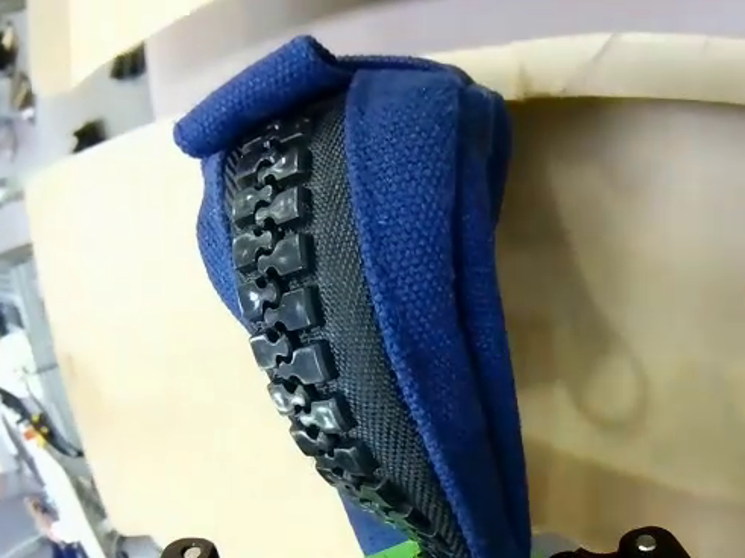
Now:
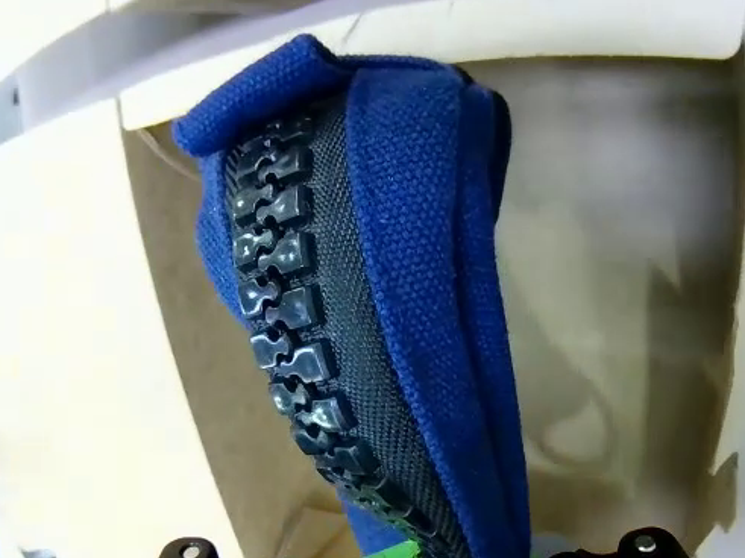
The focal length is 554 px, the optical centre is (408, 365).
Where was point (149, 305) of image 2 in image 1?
hidden
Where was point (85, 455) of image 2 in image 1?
[218, 435]
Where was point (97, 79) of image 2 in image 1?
[245, 44]
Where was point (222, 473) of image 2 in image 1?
hidden
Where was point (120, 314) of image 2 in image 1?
hidden
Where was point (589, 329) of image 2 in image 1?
out of view
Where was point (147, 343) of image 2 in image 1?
hidden
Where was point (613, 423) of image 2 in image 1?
out of view
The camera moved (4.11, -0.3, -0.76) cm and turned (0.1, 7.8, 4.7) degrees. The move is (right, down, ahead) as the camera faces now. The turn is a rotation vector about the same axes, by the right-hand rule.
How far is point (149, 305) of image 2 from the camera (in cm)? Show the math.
Match in image 1: hidden, so can't triangulate
Depth ≈ 18.5 cm
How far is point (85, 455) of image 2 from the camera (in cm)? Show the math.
Match in image 1: (218, 435)
Lens distortion: too large to triangulate
Depth ≈ 23.5 cm
